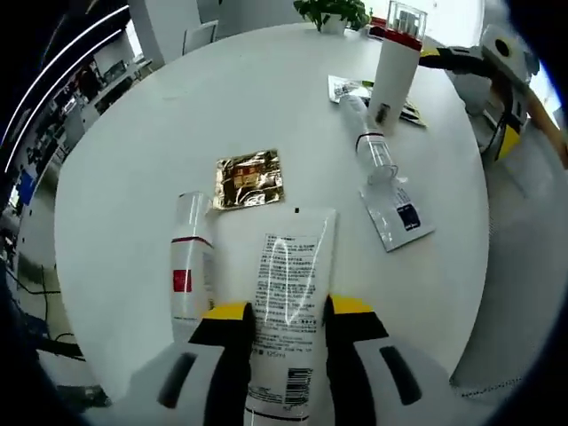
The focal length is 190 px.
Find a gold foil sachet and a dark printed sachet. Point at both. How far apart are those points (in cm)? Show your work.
Gold foil sachet: at (249, 178), depth ≈ 17.1 cm
Dark printed sachet: at (353, 88), depth ≈ 25.1 cm
Offset across the image ≈ 22.9 cm
Depth offset = 25.1 - 17.1 = 8.0 cm
Distance = √(offset across the image² + depth offset²) = √(22.9² + 8.0²) = 24.3 cm
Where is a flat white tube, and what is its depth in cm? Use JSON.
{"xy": [289, 293], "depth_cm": 12.3}
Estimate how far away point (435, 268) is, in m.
0.12
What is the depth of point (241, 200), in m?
0.16
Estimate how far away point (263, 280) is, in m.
0.13
